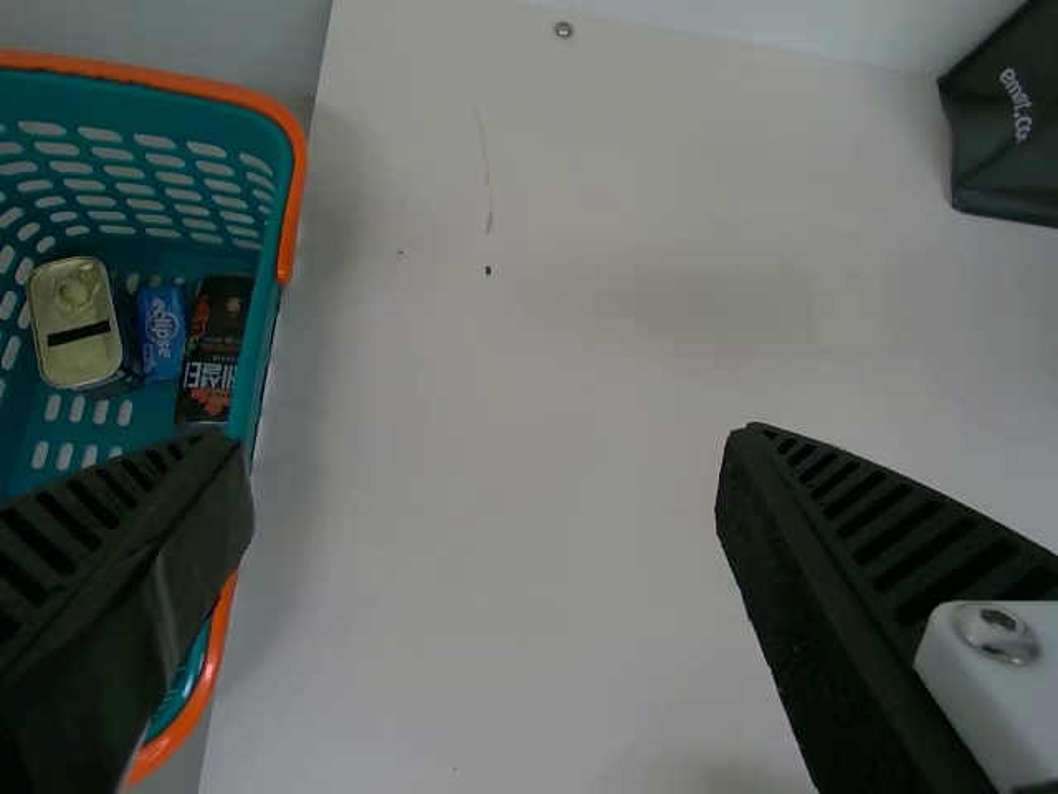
Query: I'm curious how long the can @ <83, 331> is.
[A] 107mm
[B] 53mm
Result: A
Query: How long would a straight line from the small blue packet @ <159, 305> to the basket @ <152, 172> be?
[A] 50mm
[B] 23mm
[C] 108mm
Result: C
